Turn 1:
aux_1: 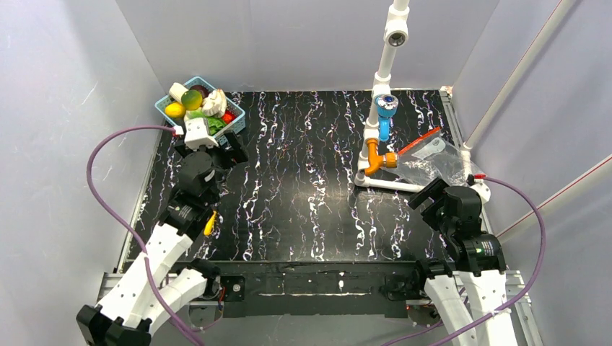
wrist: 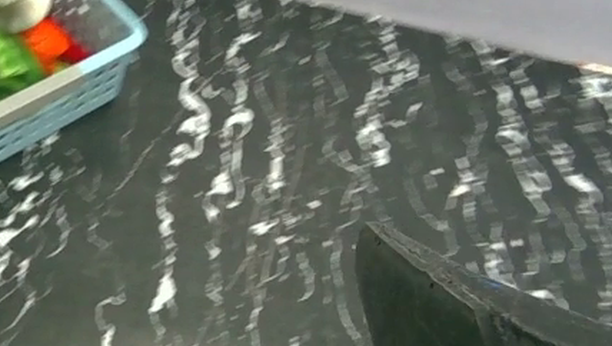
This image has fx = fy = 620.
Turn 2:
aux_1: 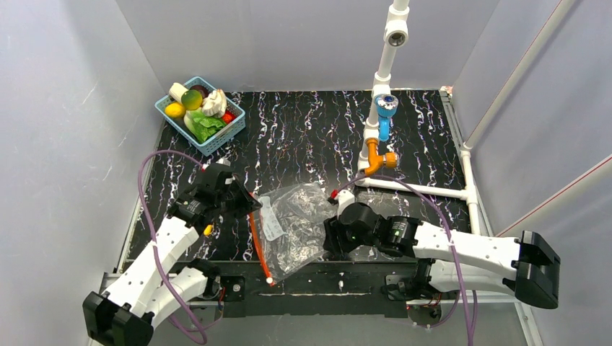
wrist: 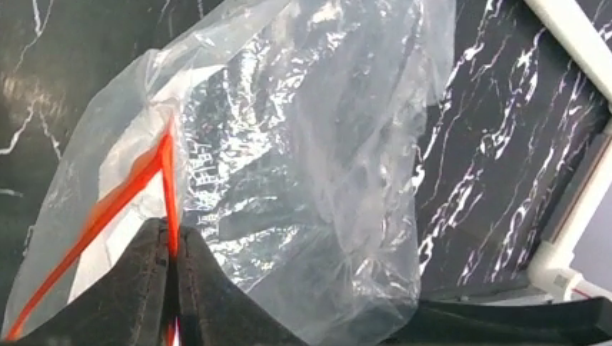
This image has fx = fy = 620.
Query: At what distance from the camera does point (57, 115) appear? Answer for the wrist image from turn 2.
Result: 253 millimetres
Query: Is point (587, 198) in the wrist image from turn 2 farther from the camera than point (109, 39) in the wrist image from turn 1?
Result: Yes
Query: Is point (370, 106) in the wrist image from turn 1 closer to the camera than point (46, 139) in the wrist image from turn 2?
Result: No
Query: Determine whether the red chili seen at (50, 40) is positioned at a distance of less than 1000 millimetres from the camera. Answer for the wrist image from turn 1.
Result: Yes
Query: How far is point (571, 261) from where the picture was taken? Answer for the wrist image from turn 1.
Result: 603 millimetres
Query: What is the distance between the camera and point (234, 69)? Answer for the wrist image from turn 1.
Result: 585 millimetres
